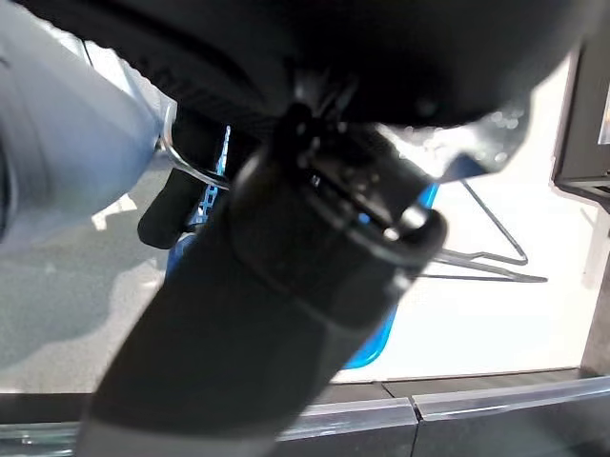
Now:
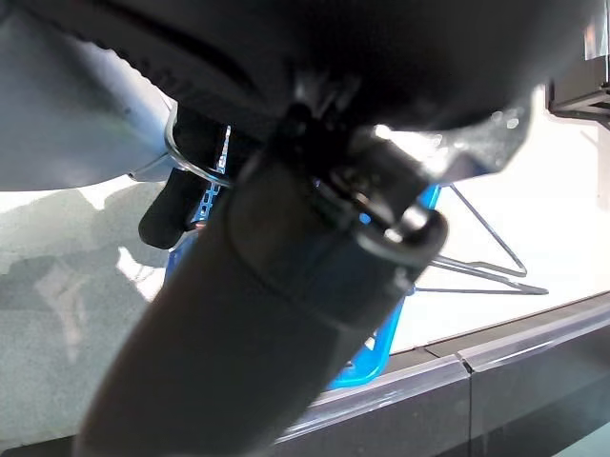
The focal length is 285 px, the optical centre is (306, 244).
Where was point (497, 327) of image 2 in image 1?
[458, 379]
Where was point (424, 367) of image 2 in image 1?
[375, 405]
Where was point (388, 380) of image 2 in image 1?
[337, 409]
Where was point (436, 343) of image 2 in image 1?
[395, 381]
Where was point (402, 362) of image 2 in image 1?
[356, 394]
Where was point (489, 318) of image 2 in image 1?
[452, 369]
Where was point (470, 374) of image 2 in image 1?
[418, 421]
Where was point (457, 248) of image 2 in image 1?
[436, 295]
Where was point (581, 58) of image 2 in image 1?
[595, 140]
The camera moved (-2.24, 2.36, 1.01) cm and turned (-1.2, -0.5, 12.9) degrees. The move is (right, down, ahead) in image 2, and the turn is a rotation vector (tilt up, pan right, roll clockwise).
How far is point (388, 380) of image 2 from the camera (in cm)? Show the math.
In image 1: (337, 409)
Lens distortion: small
With the camera's turn undone = (337, 409) rotated by (1.2, 0.5, -12.9) degrees = (374, 390)
Disparity in x = 374 - 388 = -14 px
Pixels from centre = 374 - 306 = 68 px
Depth = (focal length * move right - pixels from centre * move ahead) / disparity = (285 * (-2.24) - 68 * 1.01) / (-14) = (-638.4 - 68.68) / (-14) = -707.08 / (-14) = 50.5 cm
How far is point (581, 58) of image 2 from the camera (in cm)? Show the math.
In image 1: (595, 140)
Lens distortion: too large to triangulate
Depth by eye ≈ 63.4 cm
